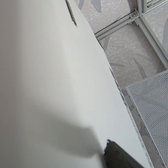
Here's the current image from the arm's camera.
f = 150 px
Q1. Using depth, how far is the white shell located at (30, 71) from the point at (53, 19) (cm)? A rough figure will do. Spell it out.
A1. six centimetres

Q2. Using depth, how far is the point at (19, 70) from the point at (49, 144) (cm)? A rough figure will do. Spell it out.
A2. five centimetres

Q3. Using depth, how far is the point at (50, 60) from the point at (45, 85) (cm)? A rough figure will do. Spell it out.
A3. two centimetres

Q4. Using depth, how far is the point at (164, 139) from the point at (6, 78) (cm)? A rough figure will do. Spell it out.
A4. seventy-five centimetres

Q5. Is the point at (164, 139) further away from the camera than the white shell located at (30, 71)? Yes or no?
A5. yes

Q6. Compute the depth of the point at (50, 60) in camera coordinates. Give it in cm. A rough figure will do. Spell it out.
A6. ten centimetres

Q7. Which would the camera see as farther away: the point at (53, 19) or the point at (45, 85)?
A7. the point at (53, 19)

